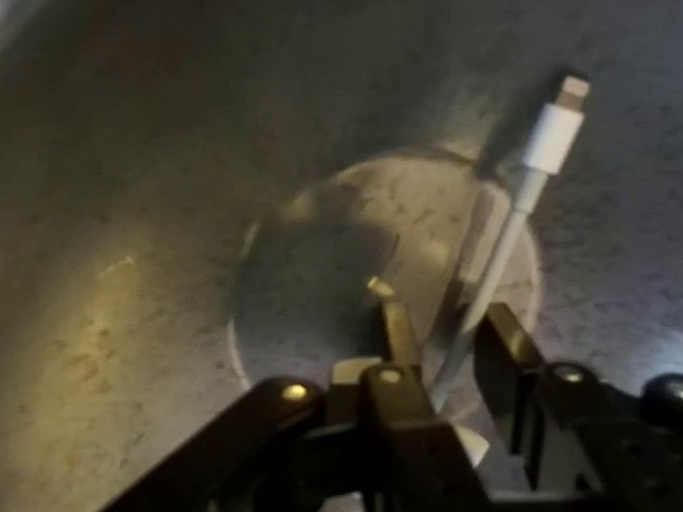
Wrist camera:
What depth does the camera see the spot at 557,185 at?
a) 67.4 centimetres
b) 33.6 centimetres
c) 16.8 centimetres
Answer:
c
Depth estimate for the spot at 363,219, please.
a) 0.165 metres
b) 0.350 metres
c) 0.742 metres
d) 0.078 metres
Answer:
a
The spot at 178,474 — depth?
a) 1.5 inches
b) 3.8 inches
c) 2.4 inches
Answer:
b
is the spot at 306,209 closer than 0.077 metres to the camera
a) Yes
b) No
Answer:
b
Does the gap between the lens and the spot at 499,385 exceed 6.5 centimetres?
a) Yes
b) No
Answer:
a
